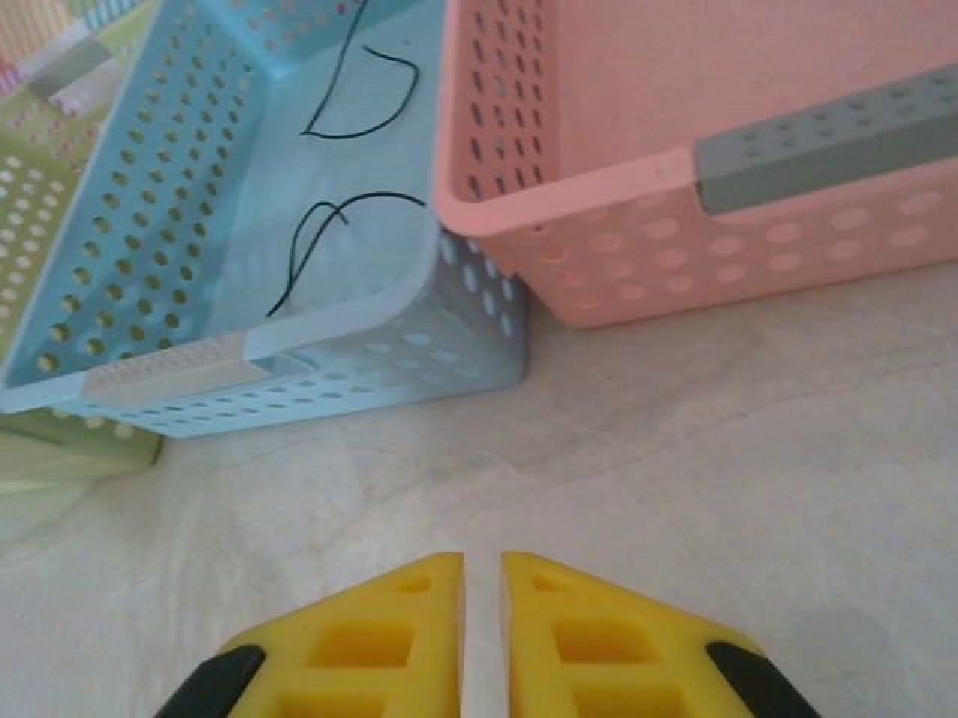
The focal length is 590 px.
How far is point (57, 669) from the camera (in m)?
0.278
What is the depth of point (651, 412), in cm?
19.3
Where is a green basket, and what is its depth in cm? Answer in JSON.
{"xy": [48, 448], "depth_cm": 26.1}
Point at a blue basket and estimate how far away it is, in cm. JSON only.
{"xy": [147, 332], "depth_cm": 29.6}
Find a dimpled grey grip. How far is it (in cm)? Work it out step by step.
Pixel: (895, 126)
Edges: (821, 104), (844, 182)
Size in pixels = sqrt((844 - 821)^2 + (182 - 104)^2) = 81 px
Physical size: about 1.6 cm
Depth = focal length * physical size / size in pixels = 590 * 1.6 / 81 = 11.7 cm
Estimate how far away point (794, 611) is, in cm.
15.4
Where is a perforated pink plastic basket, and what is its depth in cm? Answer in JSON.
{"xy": [720, 105], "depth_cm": 22.5}
